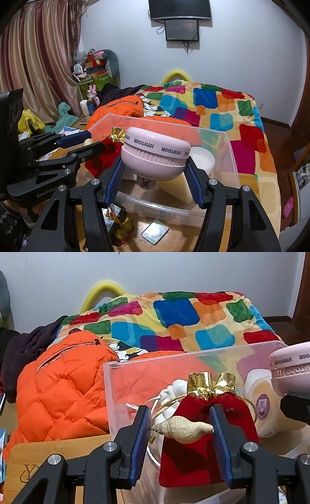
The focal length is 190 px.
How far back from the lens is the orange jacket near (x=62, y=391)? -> 0.274 metres, roughly.
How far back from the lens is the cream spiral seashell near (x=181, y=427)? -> 0.108 metres, roughly.
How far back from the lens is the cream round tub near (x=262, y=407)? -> 0.174 metres, roughly.
